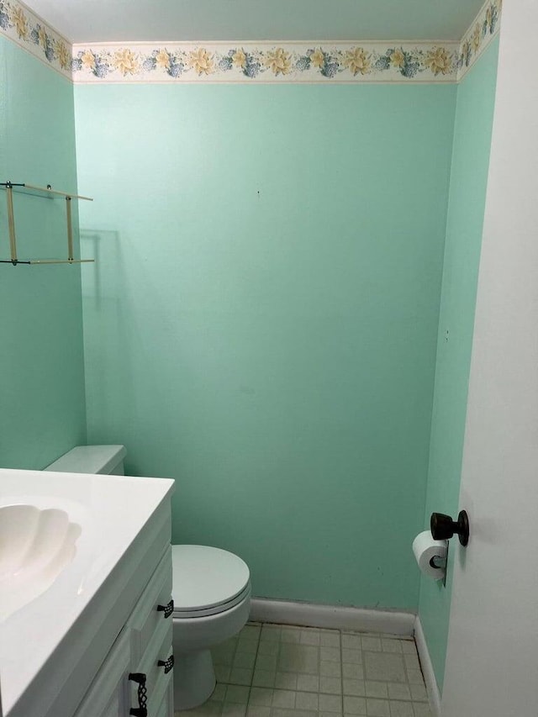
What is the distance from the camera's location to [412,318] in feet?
6.40

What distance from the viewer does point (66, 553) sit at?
3.72 feet

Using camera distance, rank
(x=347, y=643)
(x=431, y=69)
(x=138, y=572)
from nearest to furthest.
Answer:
(x=138, y=572) < (x=431, y=69) < (x=347, y=643)

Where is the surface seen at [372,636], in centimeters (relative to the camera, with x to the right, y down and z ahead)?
(42, 114, 216)

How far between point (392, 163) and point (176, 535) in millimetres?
1679

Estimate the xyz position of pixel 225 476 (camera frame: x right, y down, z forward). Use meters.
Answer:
(-0.17, 0.47, 2.13)

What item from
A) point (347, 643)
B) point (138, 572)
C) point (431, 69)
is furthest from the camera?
point (347, 643)

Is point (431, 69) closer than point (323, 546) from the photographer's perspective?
Yes

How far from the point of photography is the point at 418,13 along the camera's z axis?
1594 millimetres

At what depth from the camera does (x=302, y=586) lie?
2.20 metres

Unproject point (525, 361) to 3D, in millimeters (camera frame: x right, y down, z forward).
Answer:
(317, 3, 653)

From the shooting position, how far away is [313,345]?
2.01m

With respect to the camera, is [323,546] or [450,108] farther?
[323,546]

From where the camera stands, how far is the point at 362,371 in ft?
6.58

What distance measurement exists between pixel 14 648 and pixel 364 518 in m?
1.57

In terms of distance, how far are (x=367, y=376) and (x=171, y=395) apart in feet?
2.52

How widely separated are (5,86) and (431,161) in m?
1.37

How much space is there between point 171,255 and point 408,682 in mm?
1801

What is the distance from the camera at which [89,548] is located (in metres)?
1.02

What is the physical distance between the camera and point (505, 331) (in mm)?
734

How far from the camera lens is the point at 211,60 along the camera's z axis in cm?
186

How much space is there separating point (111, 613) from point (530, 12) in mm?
1123

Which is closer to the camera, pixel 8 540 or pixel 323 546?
pixel 8 540
